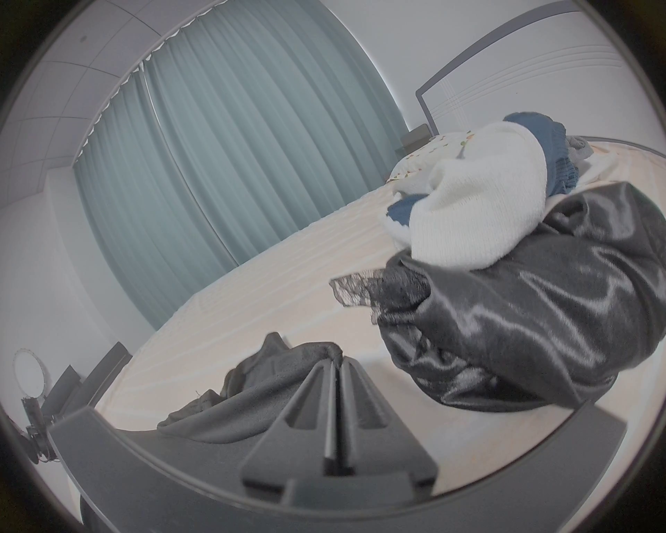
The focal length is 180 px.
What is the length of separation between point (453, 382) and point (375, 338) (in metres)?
0.074

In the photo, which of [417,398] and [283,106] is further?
[283,106]

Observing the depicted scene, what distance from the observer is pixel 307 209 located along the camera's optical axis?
132.0 centimetres

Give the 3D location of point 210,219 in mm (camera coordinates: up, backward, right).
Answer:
(384, -1265, -997)

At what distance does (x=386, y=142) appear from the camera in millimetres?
1208

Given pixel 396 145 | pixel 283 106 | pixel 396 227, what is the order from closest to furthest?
pixel 396 227
pixel 283 106
pixel 396 145

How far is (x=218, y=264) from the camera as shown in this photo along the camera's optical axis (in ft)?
4.602

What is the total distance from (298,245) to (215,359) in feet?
1.520

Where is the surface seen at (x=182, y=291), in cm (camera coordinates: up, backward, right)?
(-24.5, -146.5, -149.0)

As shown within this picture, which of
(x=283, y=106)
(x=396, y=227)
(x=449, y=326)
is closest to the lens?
(x=449, y=326)

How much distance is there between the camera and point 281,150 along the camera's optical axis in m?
1.143

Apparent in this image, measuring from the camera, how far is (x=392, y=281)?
104mm

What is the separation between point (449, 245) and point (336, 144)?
1381 millimetres

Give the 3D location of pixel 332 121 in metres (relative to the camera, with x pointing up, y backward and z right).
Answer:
(1.054, -1.091, -0.001)

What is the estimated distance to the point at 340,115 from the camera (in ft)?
3.528

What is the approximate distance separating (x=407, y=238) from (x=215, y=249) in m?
1.609

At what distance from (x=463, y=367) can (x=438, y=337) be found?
0.069ft

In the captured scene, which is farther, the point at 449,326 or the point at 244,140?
the point at 244,140

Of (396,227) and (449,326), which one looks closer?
(449,326)

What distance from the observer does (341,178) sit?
1.267 metres

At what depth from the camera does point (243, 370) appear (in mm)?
157

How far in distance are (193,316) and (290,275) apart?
0.479 m

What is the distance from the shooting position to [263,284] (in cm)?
43.3
